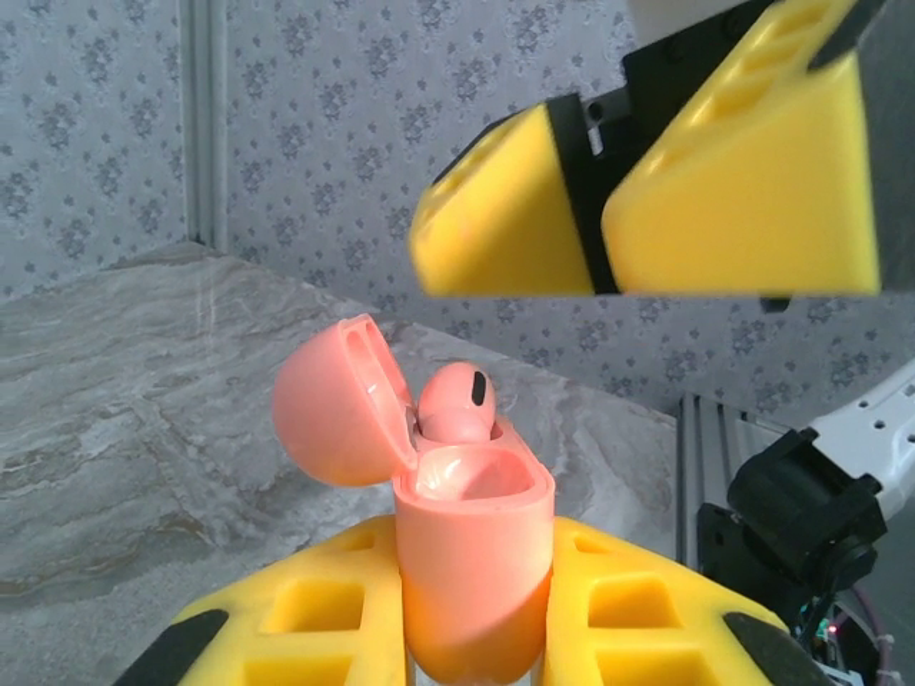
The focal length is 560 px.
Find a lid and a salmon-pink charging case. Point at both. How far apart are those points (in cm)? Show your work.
Lid: at (345, 415), depth ≈ 6.4 cm
Salmon-pink charging case: at (455, 585), depth ≈ 6.6 cm
Gap across the image ≈ 2.4 cm
Depth gap = 6.6 − 6.4 = 0.2 cm
Total distance = √(gap across the image² + depth gap²) = √(2.4² + 0.2²) = 2.4 cm
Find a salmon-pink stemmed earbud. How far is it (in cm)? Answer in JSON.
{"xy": [455, 410], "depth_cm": 9.6}
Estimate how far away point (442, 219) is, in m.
0.137
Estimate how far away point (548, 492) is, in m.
0.070
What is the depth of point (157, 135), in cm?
73.0
